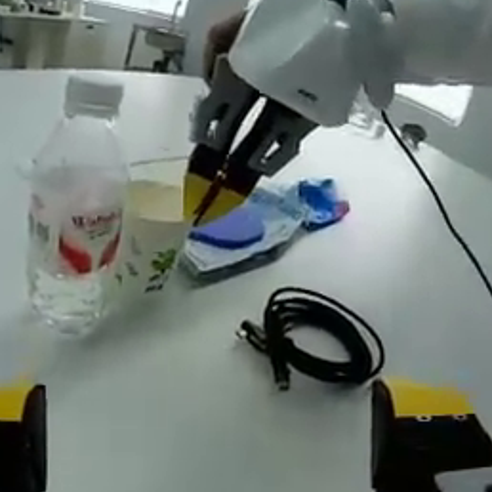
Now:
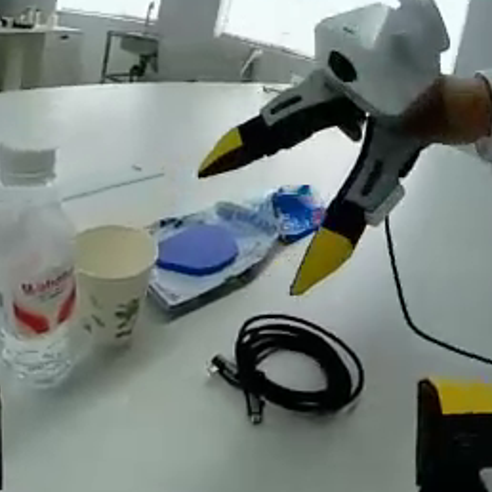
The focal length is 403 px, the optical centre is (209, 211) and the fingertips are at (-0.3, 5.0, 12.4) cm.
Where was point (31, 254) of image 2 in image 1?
[84, 191]
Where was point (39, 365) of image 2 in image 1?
[70, 313]
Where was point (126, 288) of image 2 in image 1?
[167, 234]
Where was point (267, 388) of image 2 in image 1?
[294, 356]
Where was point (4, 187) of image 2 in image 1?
[68, 119]
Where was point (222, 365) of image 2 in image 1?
[250, 330]
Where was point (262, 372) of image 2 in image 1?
[290, 340]
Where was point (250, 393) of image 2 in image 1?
[277, 360]
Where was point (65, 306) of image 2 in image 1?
[109, 248]
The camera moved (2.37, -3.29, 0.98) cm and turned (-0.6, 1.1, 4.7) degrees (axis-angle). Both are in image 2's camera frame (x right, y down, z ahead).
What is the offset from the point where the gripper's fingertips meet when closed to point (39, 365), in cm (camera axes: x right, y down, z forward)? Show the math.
In image 1: (70, 313)
Lens distortion: too large to triangulate
Estimated depth ≈ 24.0 cm
Right of the camera ≈ -11.5 cm
Down from the camera ≈ 10.4 cm
From the fingertips = (right, down, depth) - fingertips = (-11.5, 10.4, 24.0) - (-0.3, 5.0, 12.4) = (-11.2, 5.4, 11.6) cm
Between the fingers? no
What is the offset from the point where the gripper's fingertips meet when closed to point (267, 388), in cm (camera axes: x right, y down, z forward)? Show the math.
In image 1: (294, 356)
Lens distortion: too large to triangulate
Estimated depth ≈ 27.9 cm
Right of the camera ≈ 4.4 cm
Down from the camera ≈ 13.3 cm
From the fingertips = (right, down, depth) - fingertips = (4.4, 13.3, 27.9) - (-0.3, 5.0, 12.4) = (4.7, 8.3, 15.5) cm
Between the fingers? no
